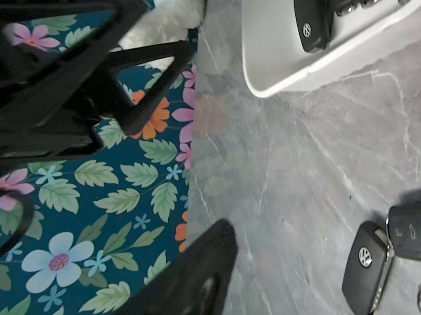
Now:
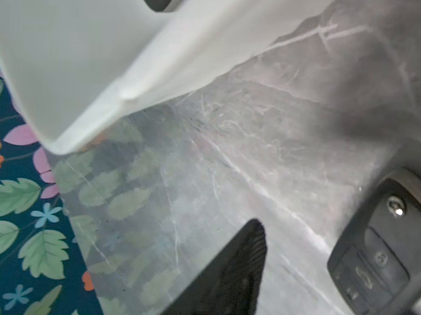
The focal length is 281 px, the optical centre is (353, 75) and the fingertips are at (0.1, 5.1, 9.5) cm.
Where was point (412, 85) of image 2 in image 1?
[403, 100]
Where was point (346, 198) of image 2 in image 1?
[367, 156]
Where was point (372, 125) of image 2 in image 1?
[384, 118]
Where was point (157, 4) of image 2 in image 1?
[307, 49]
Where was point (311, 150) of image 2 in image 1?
[355, 130]
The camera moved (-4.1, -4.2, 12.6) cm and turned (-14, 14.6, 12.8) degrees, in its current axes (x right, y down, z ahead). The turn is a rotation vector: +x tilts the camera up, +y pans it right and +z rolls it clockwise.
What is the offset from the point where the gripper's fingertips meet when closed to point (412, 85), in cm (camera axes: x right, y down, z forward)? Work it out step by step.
Match in image 1: (403, 100)
Lens distortion: small
Without the rotation = (403, 100) rotated by (14, -14.6, -12.8) degrees = (328, 28)
Shift in x = 328 - 412 = -84 px
Pixels from centre = 328 - 353 = -25 px
Depth = (focal length * move right - pixels from centre * move ahead) / shift = (281 * (-4.1) - (-25) * 12.6) / (-84) = (-1152.1 - (-315)) / (-84) = -837.1 / (-84) = 10.0 cm
Right of the camera = (x - centre x) * depth / focal length = (412 - 353) * 10.0 / 281 = 2.1 cm
Down from the camera = (y - centre y) * depth / focal length = (85 - 75) * 10.0 / 281 = 0.4 cm
From the fingertips = (right, down, depth) - fingertips = (2.1, 0.4, 10.0) - (0.1, 5.1, 9.5) = (2.0, -4.7, 0.5) cm
Between the fingers? no
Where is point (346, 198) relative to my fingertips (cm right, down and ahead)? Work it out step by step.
Match in image 1: (367, 156)
Lens distortion: small
Without the rotation = (367, 156) rotated by (14, -14.6, -12.8) degrees = (305, 89)
Shift in y = 89 - 198 = -109 px
Pixels from centre = 89 - 75 = 14 px
Depth = (focal length * move down - pixels from centre * move ahead) / shift = (281 * (-4.2) - 14 * 12.6) / (-109) = (-1180.2 - 176.4) / (-109) = -1356.6 / (-109) = 12.4 cm
Right of the camera ≈ -0.3 cm
Down from the camera ≈ 5.1 cm
From the fingertips = (right, down, depth) - fingertips = (-0.3, 5.1, 12.4) - (0.1, 5.1, 9.5) = (-0.4, 0.0, 2.9) cm
Between the fingers? no
